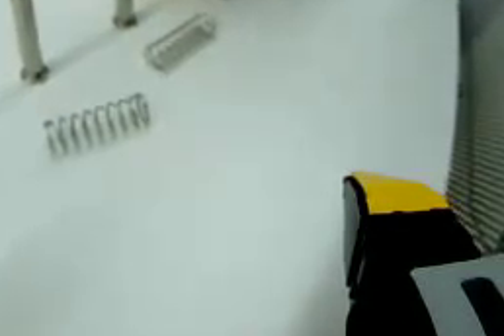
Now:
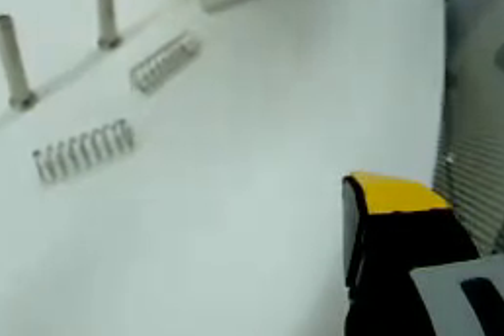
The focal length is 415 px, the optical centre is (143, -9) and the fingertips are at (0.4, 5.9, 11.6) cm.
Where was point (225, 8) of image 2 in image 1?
out of view
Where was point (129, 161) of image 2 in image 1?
[141, 139]
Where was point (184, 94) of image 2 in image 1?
[198, 77]
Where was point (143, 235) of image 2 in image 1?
[155, 214]
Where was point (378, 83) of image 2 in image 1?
[391, 73]
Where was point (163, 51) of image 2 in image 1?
[179, 31]
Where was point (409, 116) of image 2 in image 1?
[422, 107]
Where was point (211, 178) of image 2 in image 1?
[225, 159]
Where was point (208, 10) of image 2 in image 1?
out of view
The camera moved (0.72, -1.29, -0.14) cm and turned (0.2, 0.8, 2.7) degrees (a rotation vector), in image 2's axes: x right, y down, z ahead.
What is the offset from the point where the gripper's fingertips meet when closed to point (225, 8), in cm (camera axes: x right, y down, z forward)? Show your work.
Match in image 1: out of view, so can't triangulate
Estimated depth ≈ 32.4 cm
Right of the camera = (x - centre x) × depth / focal length = (225 - 143) × 32.4 / 415 = 6.4 cm
Down from the camera = (y - centre y) × depth / focal length = (8 - (-9)) × 32.4 / 415 = 1.3 cm
Offset = (right, down, depth) - fingertips = (6.4, 1.3, 32.4) - (0.4, 5.9, 11.6) = (6.0, -4.6, 20.8) cm
Between the fingers? no
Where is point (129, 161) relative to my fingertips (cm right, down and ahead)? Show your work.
Match in image 1: (141, 139)
Lens distortion: too large to triangulate
Estimated depth ≈ 19.5 cm
Right of the camera ≈ -0.7 cm
Down from the camera ≈ 8.5 cm
Offset = (right, down, depth) - fingertips = (-0.7, 8.5, 19.5) - (0.4, 5.9, 11.6) = (-1.1, 2.6, 7.9) cm
Between the fingers? no
